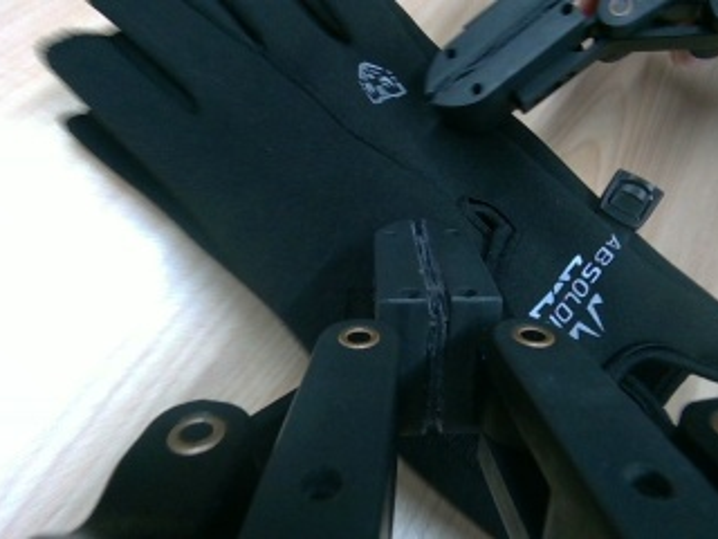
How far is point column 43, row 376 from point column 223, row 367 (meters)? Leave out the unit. 0.040
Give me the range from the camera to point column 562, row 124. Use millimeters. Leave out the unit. 187
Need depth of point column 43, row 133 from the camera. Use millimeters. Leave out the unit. 139
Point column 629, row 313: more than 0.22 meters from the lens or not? no
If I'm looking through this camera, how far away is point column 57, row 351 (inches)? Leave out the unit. 4.6
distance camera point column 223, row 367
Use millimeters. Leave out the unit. 124
